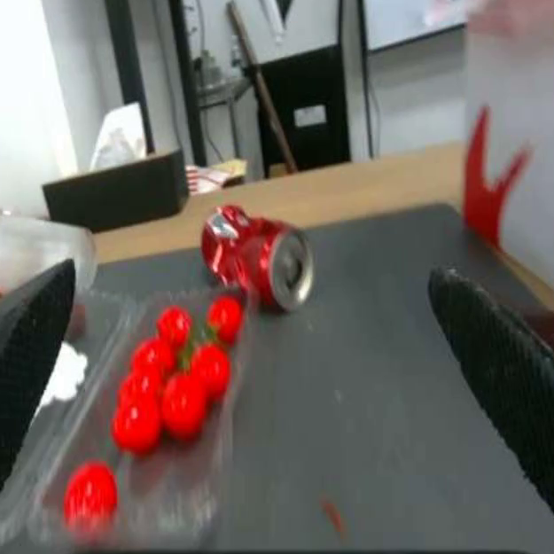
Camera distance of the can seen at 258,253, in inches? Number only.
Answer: 14.5
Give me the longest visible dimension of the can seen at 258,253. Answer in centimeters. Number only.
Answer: 12.3
